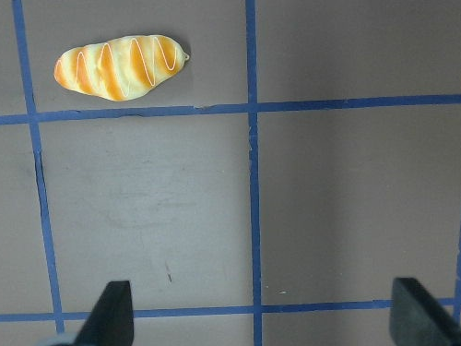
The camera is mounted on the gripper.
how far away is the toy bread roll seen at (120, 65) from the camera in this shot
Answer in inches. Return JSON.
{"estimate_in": 16.7}
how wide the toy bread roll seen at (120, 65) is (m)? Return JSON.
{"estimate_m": 0.060}
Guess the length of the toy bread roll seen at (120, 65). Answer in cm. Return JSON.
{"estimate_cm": 13.5}
